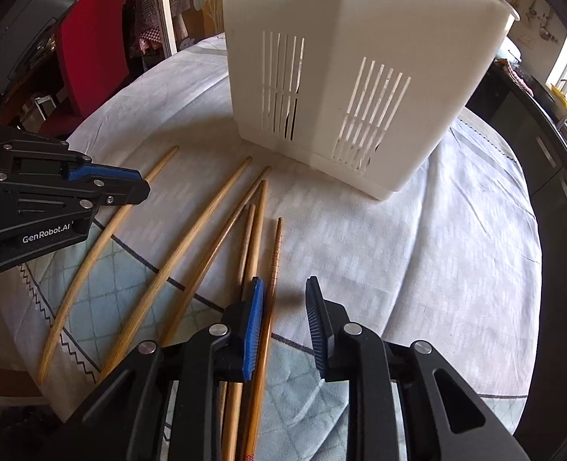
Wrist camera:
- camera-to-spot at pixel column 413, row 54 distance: 6.5 cm
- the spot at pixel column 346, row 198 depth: 15.9 cm
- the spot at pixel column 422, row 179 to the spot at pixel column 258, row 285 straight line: 16.5 cm
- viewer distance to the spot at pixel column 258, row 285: 11.1 cm
